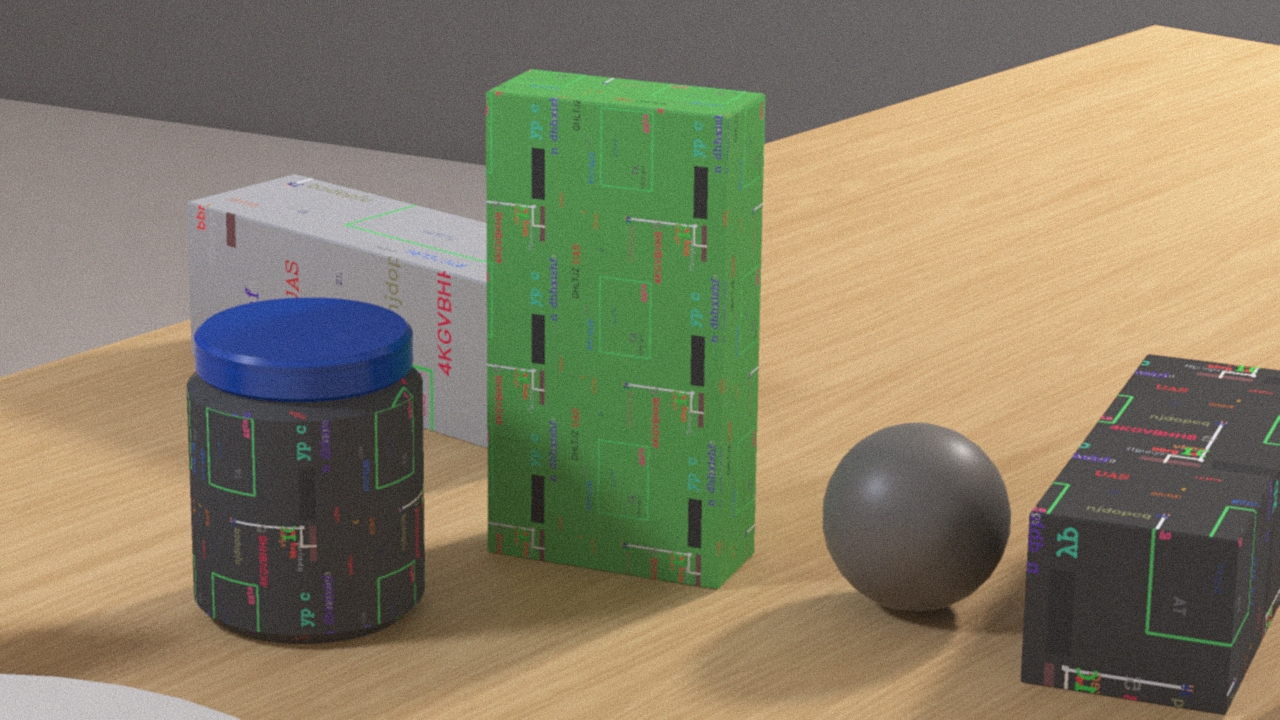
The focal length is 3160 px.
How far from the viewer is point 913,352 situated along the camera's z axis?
1402 millimetres

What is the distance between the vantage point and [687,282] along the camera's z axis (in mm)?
1106

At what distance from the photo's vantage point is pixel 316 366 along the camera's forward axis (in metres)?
1.054

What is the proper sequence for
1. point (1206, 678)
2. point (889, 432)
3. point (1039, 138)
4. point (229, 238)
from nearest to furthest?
1. point (1206, 678)
2. point (889, 432)
3. point (229, 238)
4. point (1039, 138)

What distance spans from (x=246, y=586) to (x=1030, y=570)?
0.872 feet

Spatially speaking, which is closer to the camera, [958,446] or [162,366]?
[958,446]

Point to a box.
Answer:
(1161, 541)

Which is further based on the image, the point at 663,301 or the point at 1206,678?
the point at 663,301

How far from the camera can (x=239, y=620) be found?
108.4 cm

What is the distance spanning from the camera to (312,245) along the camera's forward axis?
131.6 centimetres

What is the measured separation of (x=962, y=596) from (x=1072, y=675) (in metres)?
0.064

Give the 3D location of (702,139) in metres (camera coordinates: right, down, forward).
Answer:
(0.022, -0.076, 1.088)

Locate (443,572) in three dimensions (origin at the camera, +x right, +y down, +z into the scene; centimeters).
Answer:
(-7.2, 7.7, 115.0)

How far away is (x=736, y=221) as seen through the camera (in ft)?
3.621

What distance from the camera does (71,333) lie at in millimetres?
4129

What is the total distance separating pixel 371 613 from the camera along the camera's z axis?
1.086 meters

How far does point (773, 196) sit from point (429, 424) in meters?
0.402
